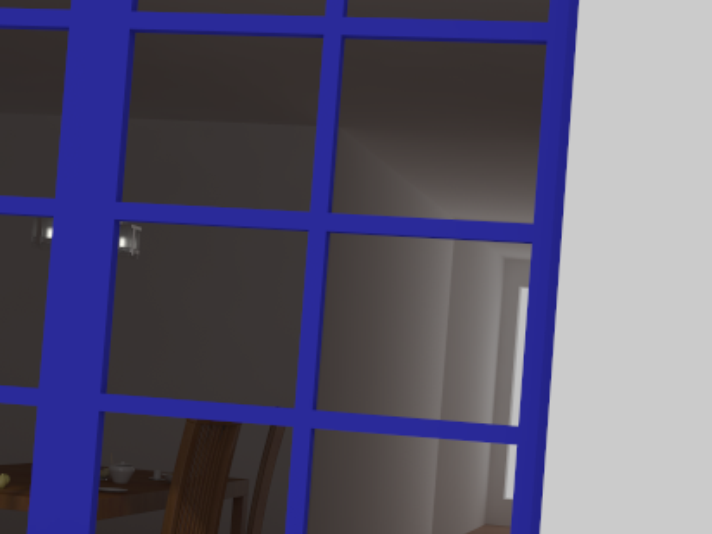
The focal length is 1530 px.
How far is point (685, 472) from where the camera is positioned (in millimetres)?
2367

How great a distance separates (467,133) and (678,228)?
5494 millimetres

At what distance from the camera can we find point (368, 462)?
9.11 metres

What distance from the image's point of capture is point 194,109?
781 cm

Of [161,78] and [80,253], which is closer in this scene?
[80,253]

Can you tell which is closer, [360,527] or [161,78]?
[161,78]

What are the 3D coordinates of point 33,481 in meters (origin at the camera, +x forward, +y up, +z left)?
(2.69, -0.38, 0.57)

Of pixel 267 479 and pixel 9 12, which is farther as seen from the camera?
pixel 267 479

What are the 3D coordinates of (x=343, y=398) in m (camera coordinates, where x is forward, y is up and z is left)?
(8.37, -0.72, 0.07)

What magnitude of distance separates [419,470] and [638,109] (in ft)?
27.8

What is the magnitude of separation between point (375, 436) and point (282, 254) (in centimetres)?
176

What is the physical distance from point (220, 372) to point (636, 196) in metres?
5.72

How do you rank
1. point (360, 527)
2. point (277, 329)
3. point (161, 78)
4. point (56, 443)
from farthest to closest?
point (360, 527), point (277, 329), point (161, 78), point (56, 443)

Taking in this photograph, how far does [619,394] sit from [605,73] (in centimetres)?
51

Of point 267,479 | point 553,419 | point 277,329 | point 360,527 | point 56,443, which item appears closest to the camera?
point 553,419

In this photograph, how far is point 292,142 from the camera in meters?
8.01

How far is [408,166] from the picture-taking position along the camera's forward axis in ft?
30.0

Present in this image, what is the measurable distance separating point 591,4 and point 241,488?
4.19m

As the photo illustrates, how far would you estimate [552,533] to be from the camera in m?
2.40

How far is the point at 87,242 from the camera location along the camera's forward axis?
2.72m

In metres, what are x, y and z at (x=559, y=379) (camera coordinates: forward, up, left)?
(2.42, -0.18, -0.32)

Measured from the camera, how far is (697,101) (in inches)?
95.2

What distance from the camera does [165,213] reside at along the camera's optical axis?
2.69 m
